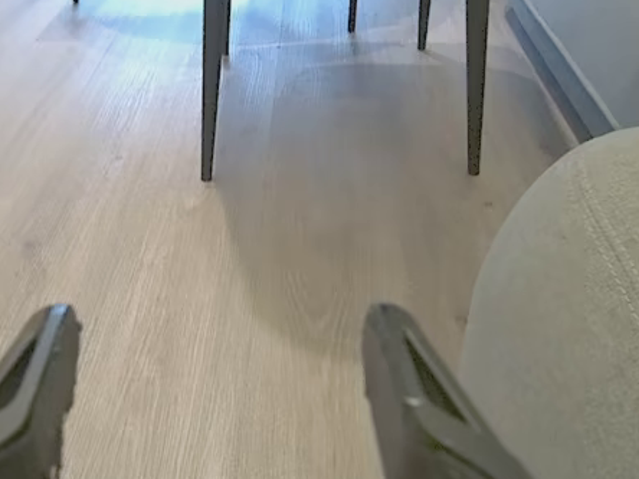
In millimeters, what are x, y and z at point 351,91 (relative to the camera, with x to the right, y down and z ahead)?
(54, -262, 1251)

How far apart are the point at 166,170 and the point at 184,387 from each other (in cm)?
43.4

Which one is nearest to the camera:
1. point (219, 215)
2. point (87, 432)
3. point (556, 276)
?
point (556, 276)

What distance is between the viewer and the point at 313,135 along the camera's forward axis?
113.0 cm

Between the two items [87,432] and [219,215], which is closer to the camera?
[87,432]

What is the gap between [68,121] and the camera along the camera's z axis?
46.86 inches

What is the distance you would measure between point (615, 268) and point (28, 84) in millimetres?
1222

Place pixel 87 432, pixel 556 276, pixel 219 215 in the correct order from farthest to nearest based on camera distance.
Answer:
pixel 219 215 > pixel 87 432 > pixel 556 276

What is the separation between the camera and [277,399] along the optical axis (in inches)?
28.24

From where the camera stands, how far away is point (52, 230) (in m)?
0.944

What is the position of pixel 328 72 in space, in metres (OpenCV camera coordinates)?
(0.015, -0.311, 1.310)

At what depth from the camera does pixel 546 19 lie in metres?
1.216

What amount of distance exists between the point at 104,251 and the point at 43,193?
18.7 cm

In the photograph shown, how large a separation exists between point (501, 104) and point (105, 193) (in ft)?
2.158

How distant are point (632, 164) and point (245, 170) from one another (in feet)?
2.275

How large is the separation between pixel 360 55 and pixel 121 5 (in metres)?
0.662

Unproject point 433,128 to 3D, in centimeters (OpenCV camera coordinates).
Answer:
(17.6, -17.7, 114.6)

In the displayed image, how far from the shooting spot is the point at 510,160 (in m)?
1.067

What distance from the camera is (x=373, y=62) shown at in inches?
52.95

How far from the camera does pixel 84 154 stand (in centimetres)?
110.0

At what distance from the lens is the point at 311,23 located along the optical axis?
4.910 ft

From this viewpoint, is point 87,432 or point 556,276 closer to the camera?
point 556,276
